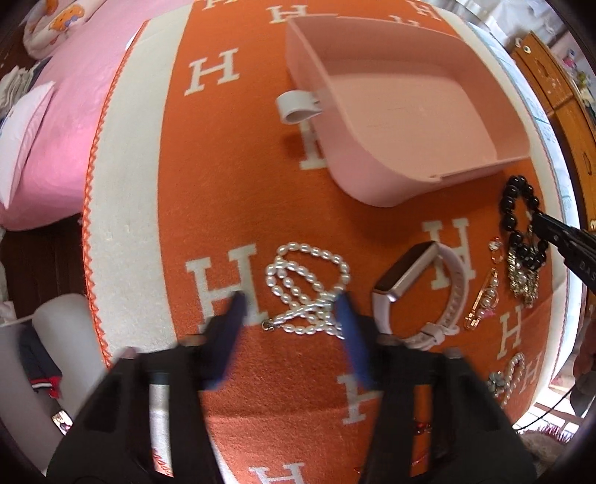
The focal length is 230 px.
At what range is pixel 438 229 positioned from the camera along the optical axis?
12.6 centimetres

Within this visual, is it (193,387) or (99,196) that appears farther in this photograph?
(99,196)

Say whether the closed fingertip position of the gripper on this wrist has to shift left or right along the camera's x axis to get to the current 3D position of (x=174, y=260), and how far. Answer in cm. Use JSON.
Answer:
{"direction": "left", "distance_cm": 6.9}

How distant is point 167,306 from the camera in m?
0.118

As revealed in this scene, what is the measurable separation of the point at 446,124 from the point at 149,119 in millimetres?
228

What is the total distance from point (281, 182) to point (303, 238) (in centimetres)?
3.4

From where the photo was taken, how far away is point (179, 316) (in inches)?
4.63

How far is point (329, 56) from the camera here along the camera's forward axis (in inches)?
5.15

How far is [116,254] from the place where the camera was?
0.121 m

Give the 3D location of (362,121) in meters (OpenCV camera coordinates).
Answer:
(0.046, -0.074, 0.132)

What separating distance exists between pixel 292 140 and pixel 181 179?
0.072 m

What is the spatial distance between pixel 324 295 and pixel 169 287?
0.294 ft

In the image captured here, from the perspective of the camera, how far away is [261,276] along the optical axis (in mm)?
121

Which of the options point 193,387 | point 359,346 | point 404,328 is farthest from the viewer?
point 404,328

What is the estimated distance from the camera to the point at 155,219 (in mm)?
124

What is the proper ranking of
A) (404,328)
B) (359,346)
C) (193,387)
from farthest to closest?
(404,328) > (359,346) > (193,387)

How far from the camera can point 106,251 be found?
12.1 centimetres

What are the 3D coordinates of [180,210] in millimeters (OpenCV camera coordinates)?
(-67, -15, 125)

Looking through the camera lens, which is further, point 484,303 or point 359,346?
point 484,303

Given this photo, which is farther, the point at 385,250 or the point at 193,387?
the point at 385,250

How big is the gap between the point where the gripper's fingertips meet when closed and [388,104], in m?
0.145

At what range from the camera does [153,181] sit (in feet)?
0.417

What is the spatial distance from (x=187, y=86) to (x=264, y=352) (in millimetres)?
193

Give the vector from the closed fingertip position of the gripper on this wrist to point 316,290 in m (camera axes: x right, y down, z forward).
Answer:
(0.013, -0.005, -0.010)

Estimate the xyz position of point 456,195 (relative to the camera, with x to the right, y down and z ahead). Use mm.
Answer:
(114, -28, 129)

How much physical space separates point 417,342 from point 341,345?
1.89 inches

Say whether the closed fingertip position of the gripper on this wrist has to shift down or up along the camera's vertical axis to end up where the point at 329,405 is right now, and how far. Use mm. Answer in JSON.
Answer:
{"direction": "down", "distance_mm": 70}
